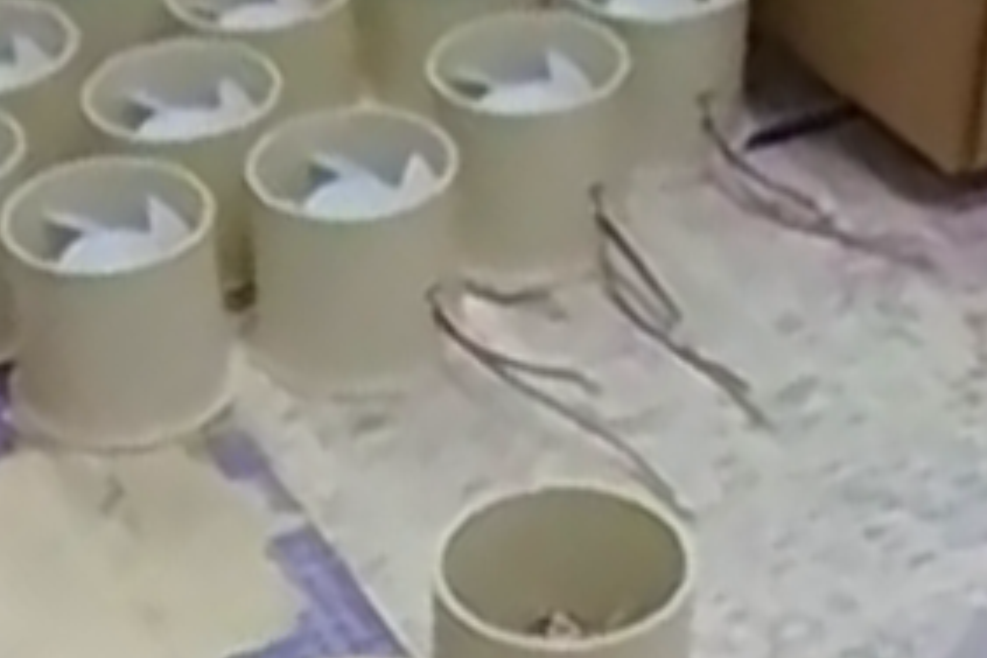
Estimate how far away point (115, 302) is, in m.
0.593
